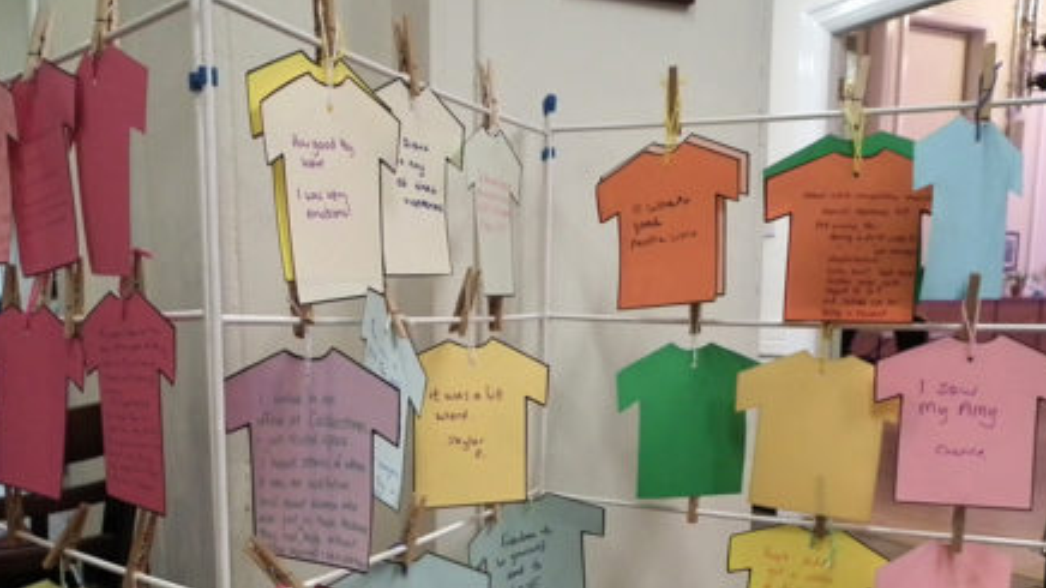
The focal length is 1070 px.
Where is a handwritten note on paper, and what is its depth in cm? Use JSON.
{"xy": [130, 394], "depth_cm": 64.9}
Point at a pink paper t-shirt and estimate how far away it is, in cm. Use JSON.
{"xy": [970, 421], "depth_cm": 72.6}
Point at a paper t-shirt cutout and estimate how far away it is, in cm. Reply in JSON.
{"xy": [257, 97], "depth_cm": 59.8}
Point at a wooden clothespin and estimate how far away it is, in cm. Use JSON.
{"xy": [855, 104], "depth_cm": 72.5}
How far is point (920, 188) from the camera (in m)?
0.714
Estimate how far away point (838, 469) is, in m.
0.771
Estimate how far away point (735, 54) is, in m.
0.948
